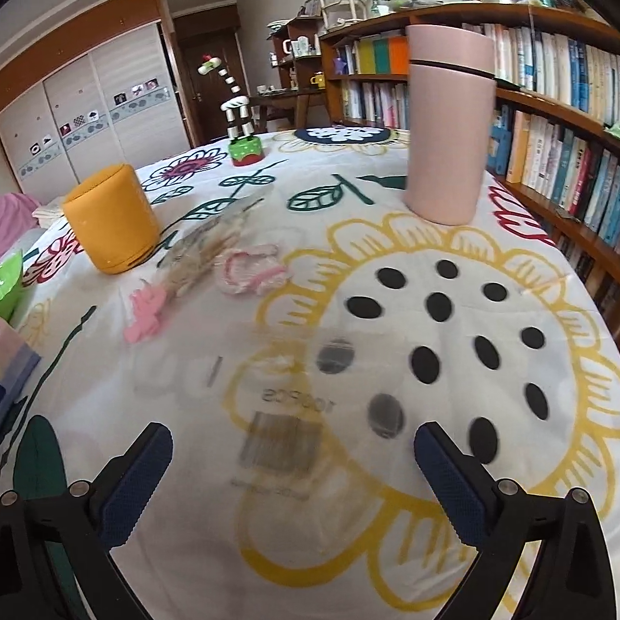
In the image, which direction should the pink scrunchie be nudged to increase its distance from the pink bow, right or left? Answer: Right.
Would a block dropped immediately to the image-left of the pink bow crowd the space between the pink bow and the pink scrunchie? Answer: No.
